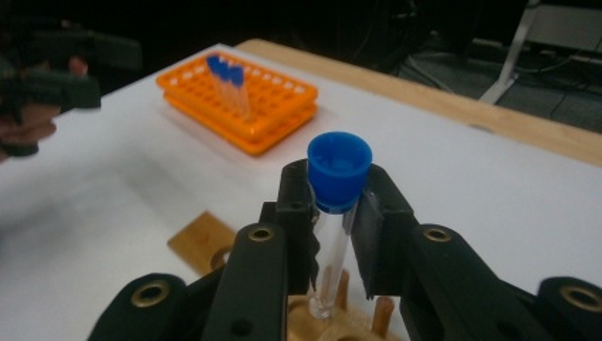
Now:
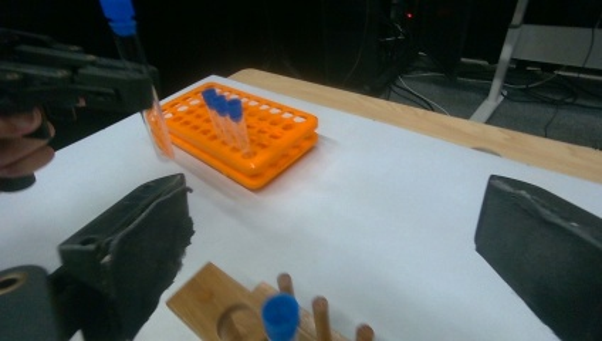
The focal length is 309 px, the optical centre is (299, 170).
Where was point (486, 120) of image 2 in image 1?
[494, 103]
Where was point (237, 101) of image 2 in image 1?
[239, 69]
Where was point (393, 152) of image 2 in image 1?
[389, 126]
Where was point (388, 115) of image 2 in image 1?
[388, 91]
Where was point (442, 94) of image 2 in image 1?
[451, 75]
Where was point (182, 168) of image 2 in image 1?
[186, 132]
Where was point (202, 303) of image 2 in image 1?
[198, 244]
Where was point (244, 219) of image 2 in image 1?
[243, 182]
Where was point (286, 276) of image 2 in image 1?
hidden
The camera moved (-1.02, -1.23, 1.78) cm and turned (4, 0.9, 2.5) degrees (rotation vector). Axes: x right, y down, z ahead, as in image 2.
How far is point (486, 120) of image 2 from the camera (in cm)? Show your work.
Same point in image 1: (494, 103)
Lens distortion: small
Corrected for the turn = (494, 103) rotated by (-4, -0.9, -2.5) degrees = (482, 118)
Disparity in x = 482 − 486 = -4 px, too small to triangulate
Estimated depth ≈ 144.0 cm
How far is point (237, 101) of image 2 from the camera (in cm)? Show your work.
Same point in image 1: (239, 69)
Lens distortion: small
Corrected for the turn = (239, 69) rotated by (-4, -0.9, -2.5) degrees = (231, 95)
Disparity in x = 231 − 237 = -6 px, too small to triangulate
Estimated depth ≈ 30.9 cm
